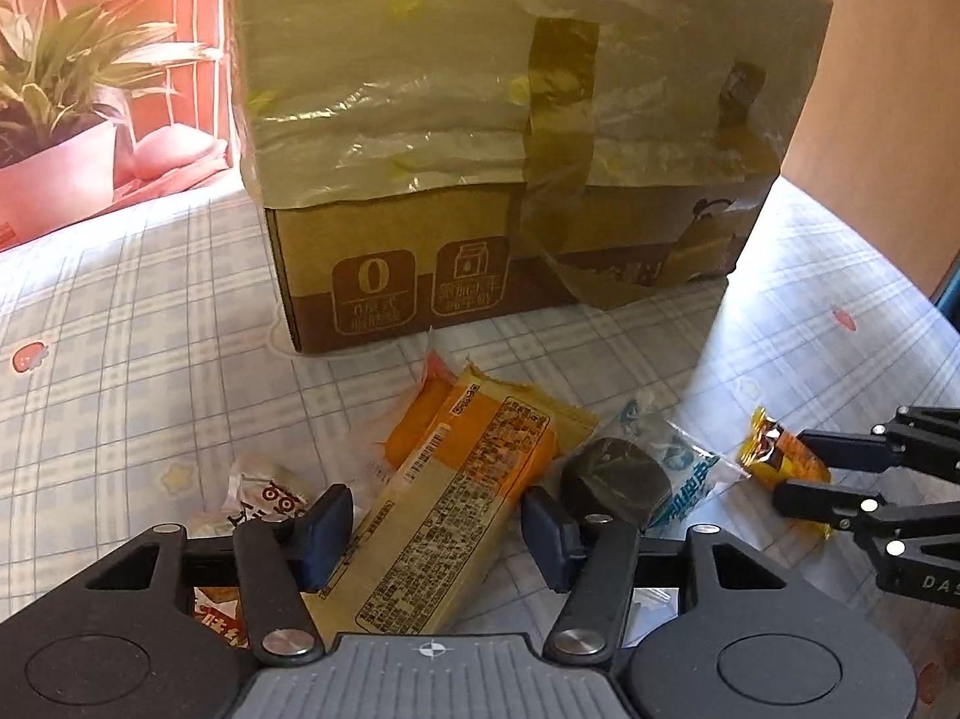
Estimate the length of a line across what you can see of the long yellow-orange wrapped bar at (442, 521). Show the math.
True span ≈ 4.2 cm
Edge pixels: (387, 485), (496, 557)
Span in the image = sqrt((496 - 387)^2 + (557 - 485)^2) = 131 px
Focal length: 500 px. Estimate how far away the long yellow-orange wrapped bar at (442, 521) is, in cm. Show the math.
Distance from the camera = focal length * true span / span in the image = 500 * 4.2 / 131 = 16.0 cm
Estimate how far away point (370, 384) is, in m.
0.223
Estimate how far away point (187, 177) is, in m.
0.433
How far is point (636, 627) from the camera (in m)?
0.155
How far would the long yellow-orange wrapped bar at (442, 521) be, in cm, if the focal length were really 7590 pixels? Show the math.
Distance from the camera = focal length * true span / span in the image = 7590 * 4.2 / 131 = 243.3 cm
